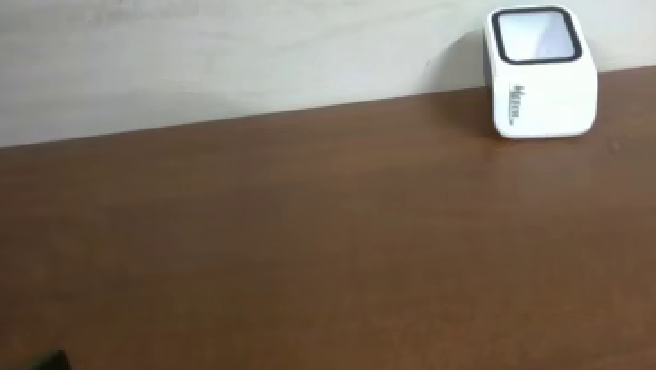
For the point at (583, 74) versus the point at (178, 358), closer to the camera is the point at (178, 358).
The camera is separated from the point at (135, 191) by 51.5 centimeters.
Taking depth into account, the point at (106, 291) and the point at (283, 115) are 27.5 centimeters apart.
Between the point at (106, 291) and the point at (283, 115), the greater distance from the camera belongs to the point at (283, 115).
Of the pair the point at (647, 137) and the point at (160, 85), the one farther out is the point at (160, 85).
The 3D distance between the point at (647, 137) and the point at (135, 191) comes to 44.7 centimeters.
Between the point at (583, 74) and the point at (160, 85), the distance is 40.9 centimeters.
